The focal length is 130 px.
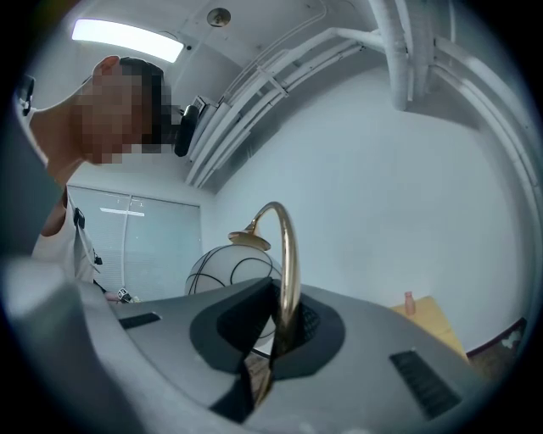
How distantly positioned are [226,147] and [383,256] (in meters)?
2.04

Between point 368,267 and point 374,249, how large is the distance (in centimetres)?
12.5

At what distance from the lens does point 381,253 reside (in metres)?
0.66

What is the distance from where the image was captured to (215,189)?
8.050ft

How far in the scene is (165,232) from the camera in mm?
1581

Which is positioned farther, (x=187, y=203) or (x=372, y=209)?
(x=187, y=203)

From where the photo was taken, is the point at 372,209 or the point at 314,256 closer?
the point at 372,209

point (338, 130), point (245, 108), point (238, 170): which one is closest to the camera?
point (338, 130)

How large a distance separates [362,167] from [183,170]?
274.1cm

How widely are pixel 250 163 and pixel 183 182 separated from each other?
1.36 metres

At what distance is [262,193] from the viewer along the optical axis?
1.47 meters

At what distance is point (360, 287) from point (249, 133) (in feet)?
6.75

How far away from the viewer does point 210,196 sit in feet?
7.72

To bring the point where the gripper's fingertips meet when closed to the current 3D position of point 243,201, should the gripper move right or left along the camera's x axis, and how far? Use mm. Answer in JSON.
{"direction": "left", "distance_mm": 373}

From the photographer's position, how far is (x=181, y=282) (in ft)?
4.88

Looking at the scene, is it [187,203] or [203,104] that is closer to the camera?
[203,104]

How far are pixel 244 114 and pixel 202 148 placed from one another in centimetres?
79.7

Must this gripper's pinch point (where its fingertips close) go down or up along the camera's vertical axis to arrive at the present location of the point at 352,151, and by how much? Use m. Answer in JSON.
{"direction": "up", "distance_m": 0.549}

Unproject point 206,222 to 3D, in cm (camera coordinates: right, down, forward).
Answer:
(-113.8, 14.9, 208.2)

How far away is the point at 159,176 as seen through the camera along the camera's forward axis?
174.1 centimetres

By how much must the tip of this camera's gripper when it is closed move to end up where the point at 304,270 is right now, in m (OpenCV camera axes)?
(0.275, 0.423, 0.893)

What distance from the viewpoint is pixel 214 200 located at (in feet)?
7.76

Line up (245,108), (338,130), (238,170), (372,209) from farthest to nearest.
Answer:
(238,170) > (245,108) > (338,130) > (372,209)

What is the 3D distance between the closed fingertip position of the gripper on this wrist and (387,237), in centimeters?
92.8

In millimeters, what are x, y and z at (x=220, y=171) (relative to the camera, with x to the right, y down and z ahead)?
(-1045, -855, 2408)

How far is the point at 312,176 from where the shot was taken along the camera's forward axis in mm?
1069

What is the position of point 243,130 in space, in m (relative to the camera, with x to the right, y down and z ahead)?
(-0.356, -1.052, 1.435)
